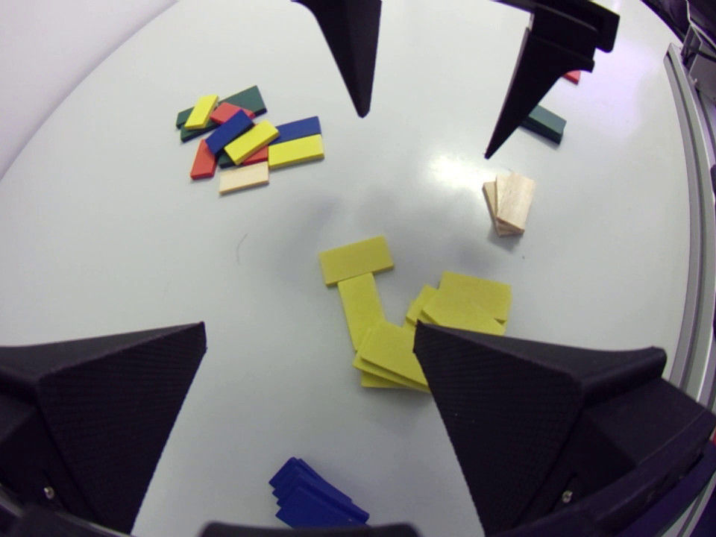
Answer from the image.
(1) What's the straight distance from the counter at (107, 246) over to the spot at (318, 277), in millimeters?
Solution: 195 millimeters
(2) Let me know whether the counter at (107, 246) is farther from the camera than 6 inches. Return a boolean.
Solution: true
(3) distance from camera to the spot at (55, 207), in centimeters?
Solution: 26.8 centimeters
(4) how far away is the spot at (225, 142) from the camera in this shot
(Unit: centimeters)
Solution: 24.2 centimeters
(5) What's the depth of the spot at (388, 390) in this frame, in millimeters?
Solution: 177 millimeters
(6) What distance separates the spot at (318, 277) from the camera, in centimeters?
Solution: 20.5 centimeters
